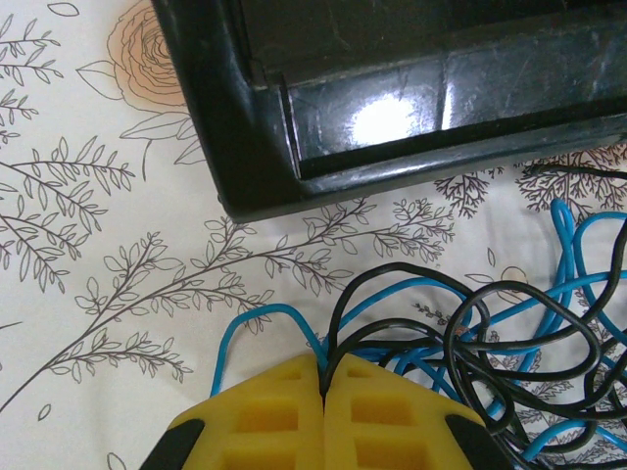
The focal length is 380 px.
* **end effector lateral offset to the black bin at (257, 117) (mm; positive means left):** 11
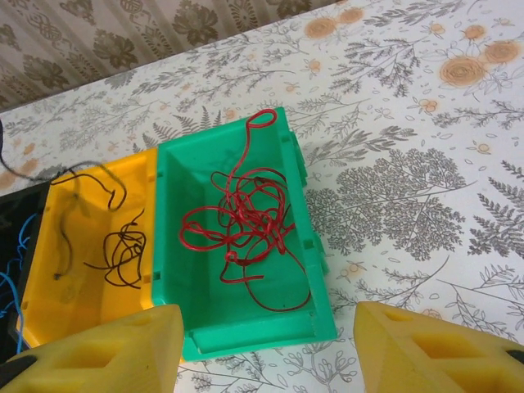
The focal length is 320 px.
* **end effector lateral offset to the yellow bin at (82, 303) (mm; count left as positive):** 173
